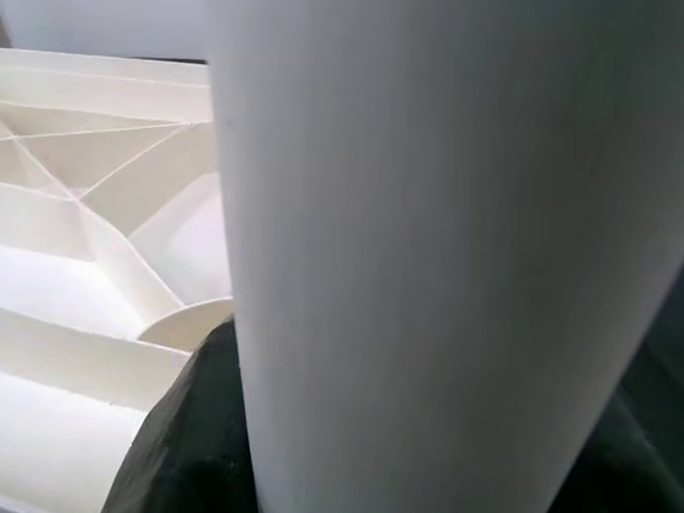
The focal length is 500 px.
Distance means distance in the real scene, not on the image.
### Tell me the distance between the point at (584, 123) and the point at (401, 85). Answer in a sentence.
As the crow flies, the point at (584, 123) to the point at (401, 85) is 1.5 cm.

### Quick check: how far is the point at (680, 190) from the point at (397, 203)? Answer in a sentence.
From the point at (680, 190) to the point at (397, 203) it is 2.6 cm.

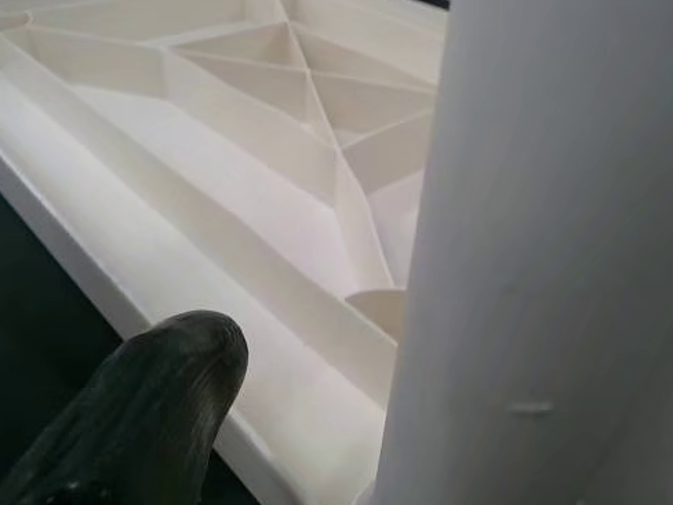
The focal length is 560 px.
### Tell me the distance between the point at (662, 204) and the point at (266, 461). Answer in a sentence.
As the crow flies, the point at (662, 204) to the point at (266, 461) is 10.1 cm.

### Quick check: how far is the point at (184, 226) from the point at (600, 215)? Answer in a sentence.
From the point at (184, 226) to the point at (600, 215) it is 16.7 cm.

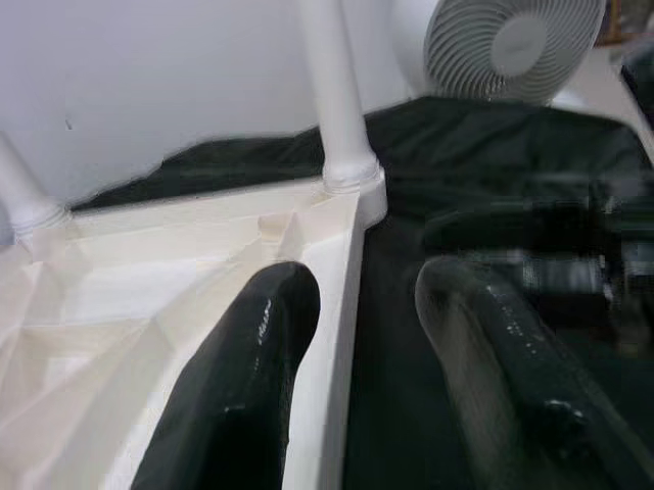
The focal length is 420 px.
### Tell me the distance between the point at (41, 363) and the point at (377, 241). Answer in a sentence.
As the crow flies, the point at (41, 363) to the point at (377, 241) is 26.3 cm.

### Quick check: how far is the point at (534, 72) from the point at (219, 225)? Answer in a sentence.
From the point at (534, 72) to the point at (219, 225) it is 48.7 cm.

